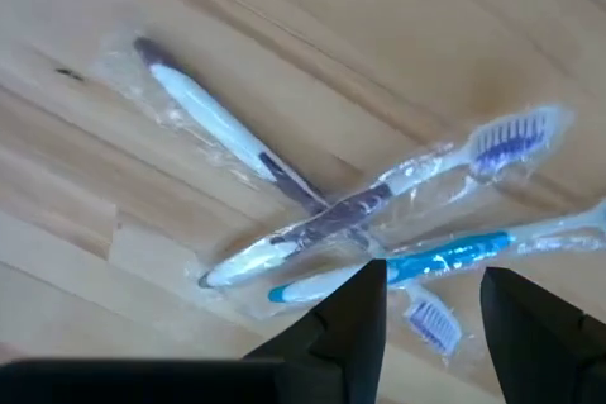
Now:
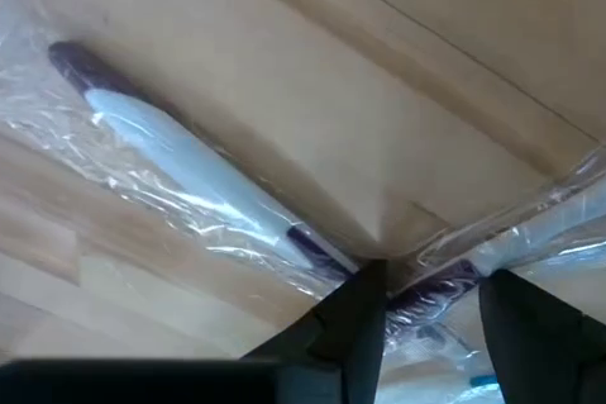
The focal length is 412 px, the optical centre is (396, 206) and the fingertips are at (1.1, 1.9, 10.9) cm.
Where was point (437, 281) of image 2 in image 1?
[359, 199]
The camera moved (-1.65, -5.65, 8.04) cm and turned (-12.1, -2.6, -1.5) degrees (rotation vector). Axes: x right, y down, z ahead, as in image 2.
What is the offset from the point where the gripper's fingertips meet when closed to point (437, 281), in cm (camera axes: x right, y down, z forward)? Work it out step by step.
In image 1: (359, 199)
Lens distortion: small
Without the rotation = (359, 199) rotated by (12.1, 2.6, 1.5) degrees = (378, 110)
Parallax in y = 110 - 281 = -171 px
Pixels from centre = 110 - 206 = -96 px
Depth = (focal length * move down - pixels from centre * move ahead) / parallax = (412 * (-5.65) - (-96) * 8.04) / (-171) = (-2327.8 - (-771.84)) / (-171) = -1555.96 / (-171) = 9.1 cm
Right of the camera = (x - centre x) * depth / focal length = (437 - 396) * 9.1 / 412 = 0.9 cm
Down from the camera = (y - centre y) * depth / focal length = (281 - 206) * 9.1 / 412 = 1.7 cm
From the fingertips = (right, down, depth) - fingertips = (0.9, 1.7, 9.1) - (1.1, 1.9, 10.9) = (-0.2, -0.2, -1.8) cm
Would closing now pinch that exact spot? yes
